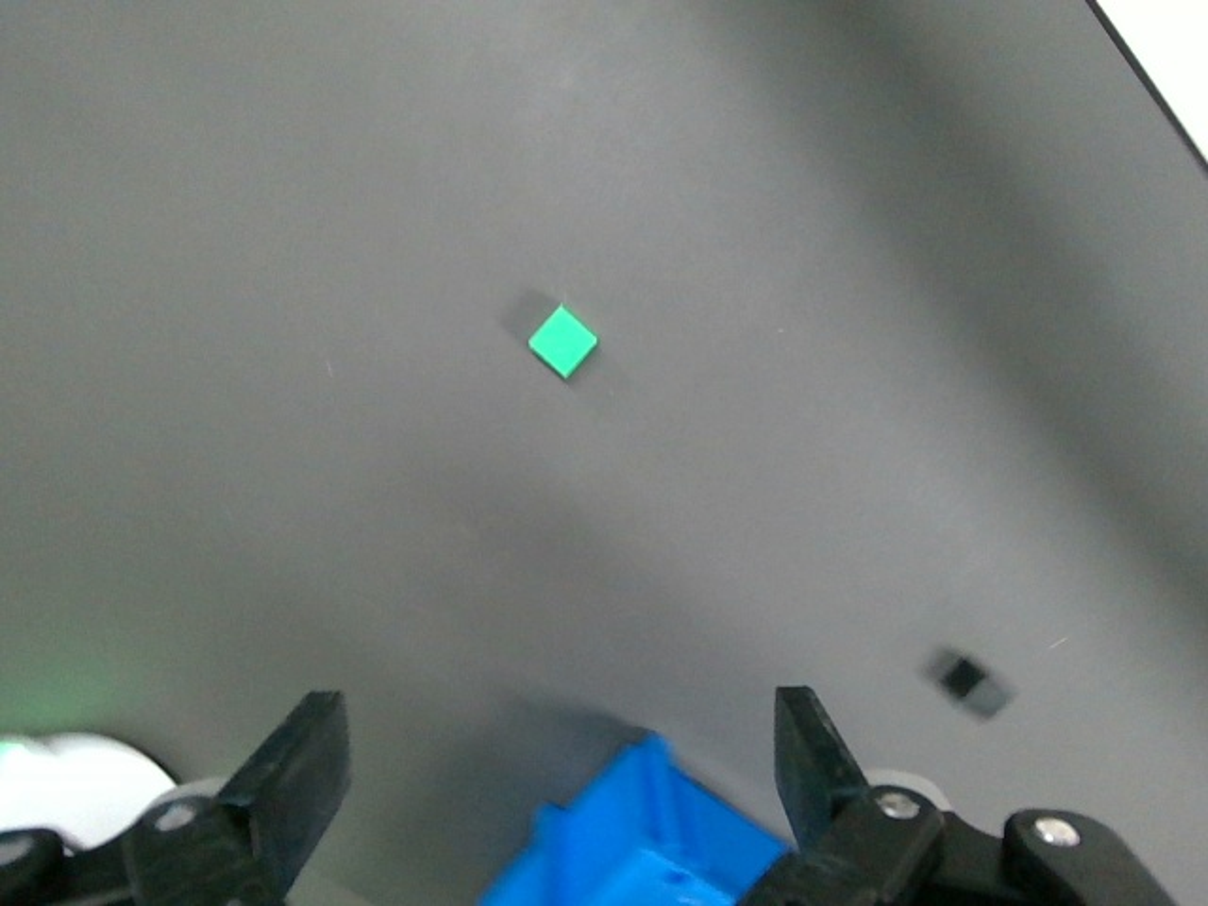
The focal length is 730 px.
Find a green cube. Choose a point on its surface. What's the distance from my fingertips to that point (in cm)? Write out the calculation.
Where the fingertips would meet: pixel (564, 737), depth ≈ 16.4 cm
Green cube: pixel (563, 340), depth ≈ 53.9 cm
Ahead = object depth - fingertip depth = 53.9 - 16.4 = 37.5 cm
Right of the fingertips ≈ -2.4 cm
Down from the fingertips ≈ -15.1 cm
Total distance = √(ahead² + right² + down²) = √(37.5² + (-2.4)² + (-15.1)²) = 40.5 cm
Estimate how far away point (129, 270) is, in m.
0.53
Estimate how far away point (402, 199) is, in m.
0.52
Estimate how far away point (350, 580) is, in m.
0.59
